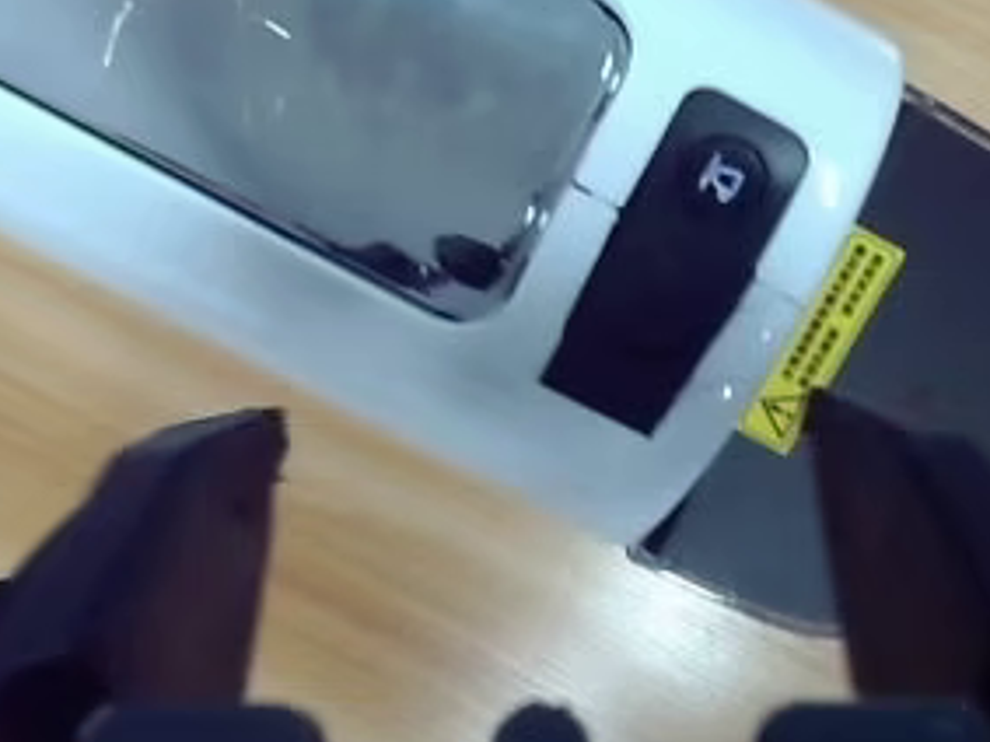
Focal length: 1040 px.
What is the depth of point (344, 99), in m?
0.145
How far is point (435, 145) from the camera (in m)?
0.145
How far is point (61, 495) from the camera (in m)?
0.379
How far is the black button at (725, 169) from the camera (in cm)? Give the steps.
Real span ~ 1.2 cm
Endpoints: (721, 136), (732, 223)
Apparent span = sqrt((732 - 721)**2 + (223 - 136)**2) = 88 px
Distance from the camera = focal length * real span / apparent span = 1040 * 1.2 / 88 = 14.2 cm
